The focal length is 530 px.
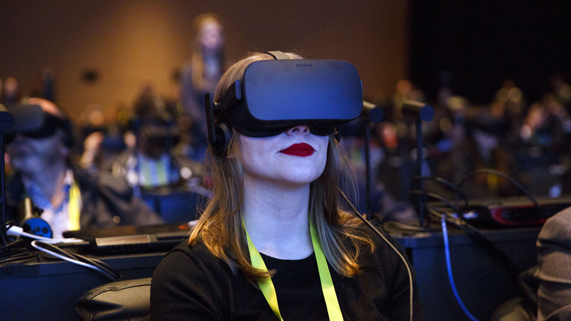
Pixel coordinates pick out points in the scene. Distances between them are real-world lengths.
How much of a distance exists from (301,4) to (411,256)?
7.18 m

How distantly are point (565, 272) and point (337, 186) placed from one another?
0.58m

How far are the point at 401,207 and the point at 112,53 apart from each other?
6229mm

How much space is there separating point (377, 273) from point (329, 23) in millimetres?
7612

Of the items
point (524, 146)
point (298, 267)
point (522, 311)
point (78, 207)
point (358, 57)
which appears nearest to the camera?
point (298, 267)

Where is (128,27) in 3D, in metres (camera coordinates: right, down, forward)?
(-2.35, -1.99, 7.99)

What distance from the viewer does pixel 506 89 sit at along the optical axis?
7891 millimetres

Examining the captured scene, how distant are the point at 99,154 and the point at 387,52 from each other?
248 inches

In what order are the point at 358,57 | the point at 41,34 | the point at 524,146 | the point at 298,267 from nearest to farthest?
1. the point at 298,267
2. the point at 524,146
3. the point at 41,34
4. the point at 358,57

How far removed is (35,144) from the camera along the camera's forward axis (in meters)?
2.16

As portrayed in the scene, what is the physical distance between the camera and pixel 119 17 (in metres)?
7.88

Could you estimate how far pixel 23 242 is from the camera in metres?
1.35

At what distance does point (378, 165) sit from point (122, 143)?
2.17 meters

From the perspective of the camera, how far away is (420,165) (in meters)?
1.61

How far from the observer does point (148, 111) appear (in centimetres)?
430

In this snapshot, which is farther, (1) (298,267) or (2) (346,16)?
(2) (346,16)

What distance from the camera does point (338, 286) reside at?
3.59 feet

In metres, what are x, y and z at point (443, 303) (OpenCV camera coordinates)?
(0.45, 0.41, 1.52)

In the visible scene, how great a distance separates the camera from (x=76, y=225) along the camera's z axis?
2.28 m

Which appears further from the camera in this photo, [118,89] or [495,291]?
[118,89]

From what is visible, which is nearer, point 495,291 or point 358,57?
point 495,291

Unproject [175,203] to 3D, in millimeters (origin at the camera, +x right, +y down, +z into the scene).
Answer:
(-613, 238, 2967)

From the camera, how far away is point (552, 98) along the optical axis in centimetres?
743
